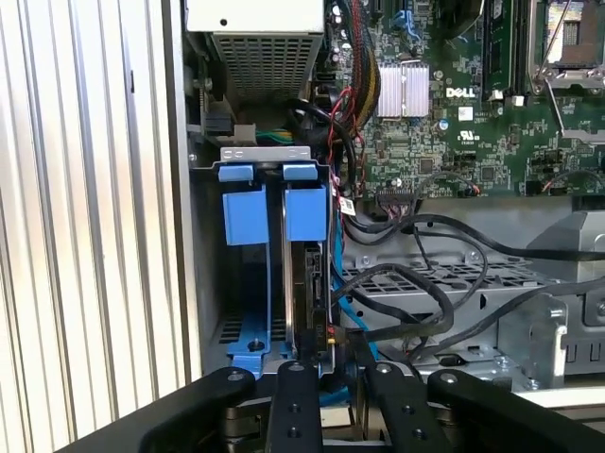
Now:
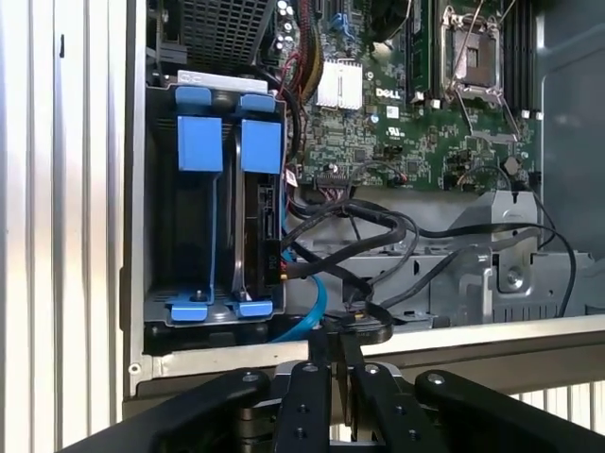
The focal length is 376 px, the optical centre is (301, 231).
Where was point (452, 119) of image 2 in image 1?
[540, 114]
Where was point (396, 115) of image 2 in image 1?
[470, 116]
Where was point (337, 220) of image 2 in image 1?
[402, 236]
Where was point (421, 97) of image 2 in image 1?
[499, 96]
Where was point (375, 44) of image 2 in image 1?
[445, 40]
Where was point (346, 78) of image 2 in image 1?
[410, 83]
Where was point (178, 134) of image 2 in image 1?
[224, 212]
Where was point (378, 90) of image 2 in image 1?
[449, 90]
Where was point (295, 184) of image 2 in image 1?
[352, 212]
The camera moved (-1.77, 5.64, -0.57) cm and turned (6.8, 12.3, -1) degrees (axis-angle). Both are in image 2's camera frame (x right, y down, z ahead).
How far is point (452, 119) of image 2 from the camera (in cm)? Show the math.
Same point in image 1: (540, 114)
Lens distortion: small
Without the rotation = (540, 114) rotated by (-6.8, -12.3, 1) degrees = (436, 174)
Disparity in y = 174 − 119 = 55 px
Pixels from centre = 174 − 231 = -57 px
Depth = (focal length × move down − pixels from centre × move ahead) ÷ disparity = (376 × 5.64 − (-57) × (-0.57)) ÷ 55 = (2120.64 − 32.49) ÷ 55 = 2088.15 ÷ 55 = 38.0 cm
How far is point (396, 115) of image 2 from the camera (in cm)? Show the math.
Same point in image 1: (470, 116)
Lens distortion: small
Without the rotation = (470, 116) rotated by (-6.8, -12.3, 1) degrees = (378, 171)
Disparity in y = 171 − 115 = 56 px
Pixels from centre = 171 − 231 = -60 px
Depth = (focal length × move down − pixels from centre × move ahead) ÷ disparity = (376 × 5.64 − (-60) × (-0.57)) ÷ 56 = (2120.64 − 34.2) ÷ 56 = 2086.44 ÷ 56 = 37.3 cm
